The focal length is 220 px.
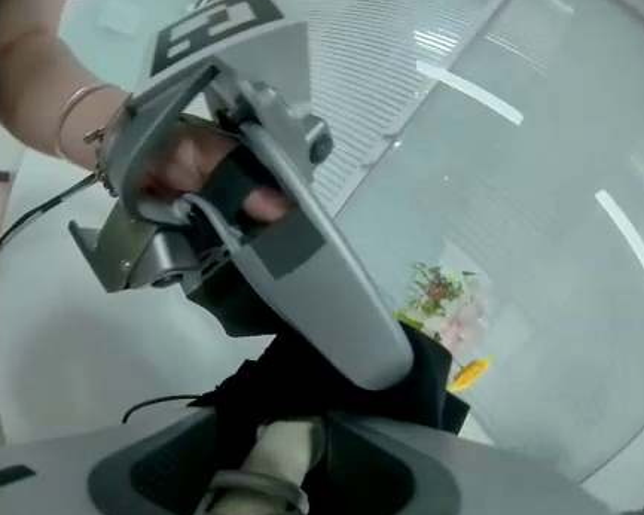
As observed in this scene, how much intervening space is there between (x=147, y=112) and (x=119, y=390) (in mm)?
183

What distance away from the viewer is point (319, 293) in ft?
0.29

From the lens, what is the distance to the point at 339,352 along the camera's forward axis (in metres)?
0.09

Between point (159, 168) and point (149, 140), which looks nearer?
point (149, 140)

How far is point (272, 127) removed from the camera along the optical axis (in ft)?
0.31

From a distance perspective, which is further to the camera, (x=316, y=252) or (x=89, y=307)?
(x=89, y=307)

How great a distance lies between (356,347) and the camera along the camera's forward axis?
9.2 centimetres

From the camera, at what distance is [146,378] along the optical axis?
0.417 feet

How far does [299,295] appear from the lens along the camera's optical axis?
0.09 meters

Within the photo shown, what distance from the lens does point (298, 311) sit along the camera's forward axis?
8.9 cm

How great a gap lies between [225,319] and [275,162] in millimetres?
99

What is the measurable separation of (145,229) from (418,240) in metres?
0.56

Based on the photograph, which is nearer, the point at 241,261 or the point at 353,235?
the point at 241,261

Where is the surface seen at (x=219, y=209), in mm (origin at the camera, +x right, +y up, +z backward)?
(-46, 23, -95)

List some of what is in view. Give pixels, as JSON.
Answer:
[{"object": "hair dryer", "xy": [278, 463]}, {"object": "looped grey cord", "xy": [243, 514]}]

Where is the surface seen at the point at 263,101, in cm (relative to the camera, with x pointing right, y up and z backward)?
(-2.2, 6.9, -9.0)

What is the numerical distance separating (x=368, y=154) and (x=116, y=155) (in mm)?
612

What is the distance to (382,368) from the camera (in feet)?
0.31
